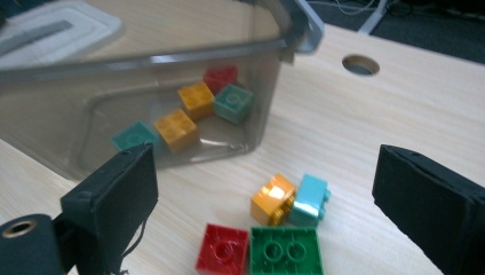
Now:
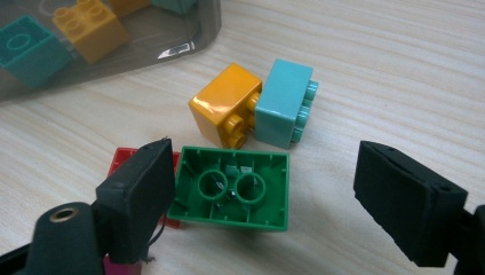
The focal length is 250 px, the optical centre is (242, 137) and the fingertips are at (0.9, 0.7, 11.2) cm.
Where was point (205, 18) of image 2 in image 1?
[253, 128]
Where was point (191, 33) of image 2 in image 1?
[243, 138]
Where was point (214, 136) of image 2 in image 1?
[263, 220]
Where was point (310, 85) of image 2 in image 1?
[326, 192]
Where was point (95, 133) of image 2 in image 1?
[175, 205]
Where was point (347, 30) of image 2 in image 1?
[348, 146]
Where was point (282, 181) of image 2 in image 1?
[315, 246]
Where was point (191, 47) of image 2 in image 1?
[244, 149]
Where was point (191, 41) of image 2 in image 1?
[243, 145]
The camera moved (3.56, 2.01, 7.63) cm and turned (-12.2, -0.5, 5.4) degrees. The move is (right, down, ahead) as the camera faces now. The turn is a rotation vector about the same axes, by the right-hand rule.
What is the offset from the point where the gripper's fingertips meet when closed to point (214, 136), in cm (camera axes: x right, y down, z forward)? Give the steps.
Same point in image 1: (263, 220)
Lens distortion: small
Corrected for the turn = (263, 220) rotated by (12.2, 0.5, -5.4) degrees = (269, 162)
Shift in x = 269 − 214 = 55 px
Pixels from centre = 269 − 242 = 27 px
Depth = (focal length × move right − pixels from centre × move ahead) ÷ shift = (250 × 3.56 − 27 × 7.63) ÷ 55 = (890 − 206.01) ÷ 55 = 683.99 ÷ 55 = 12.4 cm
Right of the camera = (x − centre x) × depth ÷ focal length = (214 − 242) × 12.4 ÷ 250 = -1.4 cm
Down from the camera = (y − centre y) × depth ÷ focal length = (136 − 137) × 12.4 ÷ 250 = 0.0 cm
From the fingertips = (right, down, depth) − fingertips = (-1.4, 0.0, 12.4) − (0.9, 0.7, 11.2) = (-2.3, -0.7, 1.2) cm
Would the fingertips close on that exact spot? maybe
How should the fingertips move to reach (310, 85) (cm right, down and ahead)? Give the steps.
Same point in image 1: (326, 192)
Lens distortion: small
Corrected for the turn = (326, 192) rotated by (12.2, 0.5, -5.4) degrees = (329, 130)
Shift in y = 130 − 85 = 45 px
Pixels from centre = 130 − 137 = -7 px
Depth = (focal length × move down − pixels from centre × move ahead) ÷ shift = (250 × 2.01 − (-7) × 7.63) ÷ 45 = (502.5 − (-53.41)) ÷ 45 = 555.91 ÷ 45 = 12.4 cm
Right of the camera = (x − centre x) × depth ÷ focal length = (310 − 242) × 12.4 ÷ 250 = 3.4 cm
Down from the camera = (y − centre y) × depth ÷ focal length = (85 − 137) × 12.4 ÷ 250 = -2.6 cm
From the fingertips = (right, down, depth) − fingertips = (3.4, -2.6, 12.4) − (0.9, 0.7, 11.2) = (2.5, -3.3, 1.2) cm
Would the fingertips close on that exact spot? no
